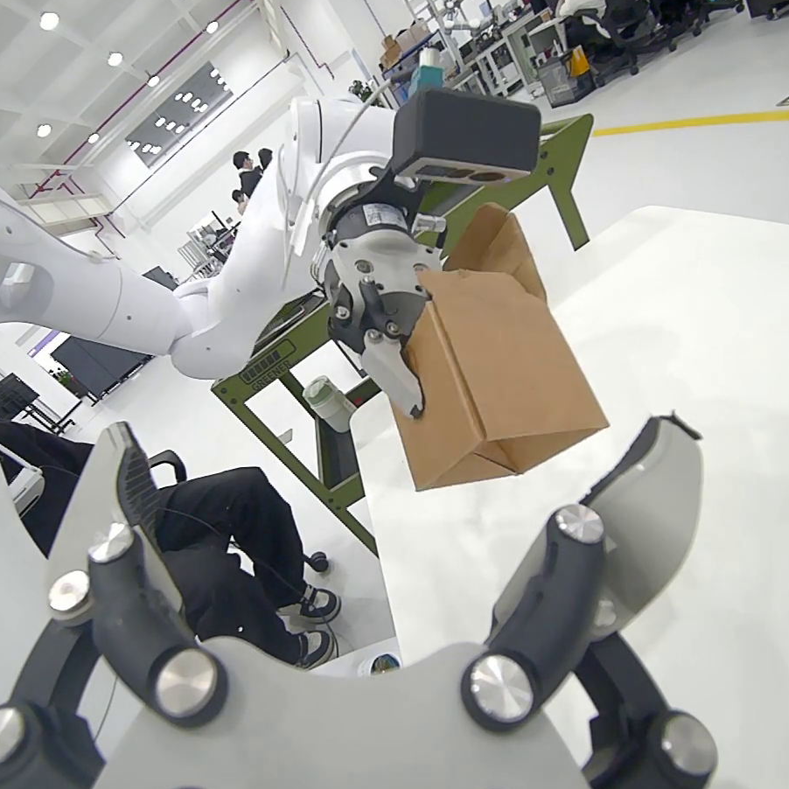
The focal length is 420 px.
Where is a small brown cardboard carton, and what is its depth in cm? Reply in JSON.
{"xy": [505, 390], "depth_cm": 19.9}
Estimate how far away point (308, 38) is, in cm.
553.0
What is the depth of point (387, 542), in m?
0.498
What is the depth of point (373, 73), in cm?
512.1
